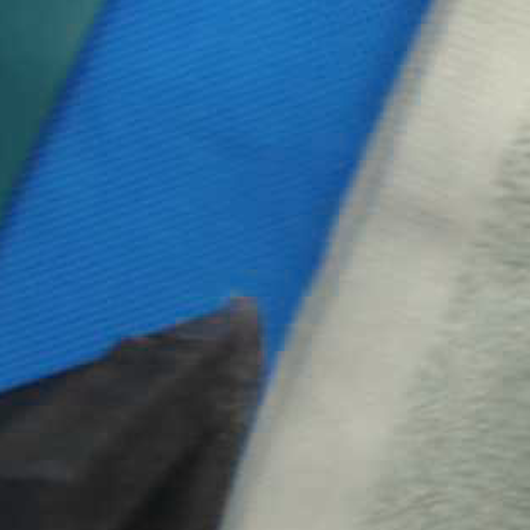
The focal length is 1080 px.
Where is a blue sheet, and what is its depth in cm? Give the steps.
Pixel: (218, 111)
Edges: (66, 92), (331, 221)
Apparent size = √((331 - 66)² + (221 - 92)²) = 295 px
True size ≈ 4.1 cm
Distance from the camera = focal length · true size / apparent size = 1080 · 4.1 / 295 = 15.0 cm
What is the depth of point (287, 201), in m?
0.14
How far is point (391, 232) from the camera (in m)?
0.14
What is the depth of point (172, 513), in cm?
13.6
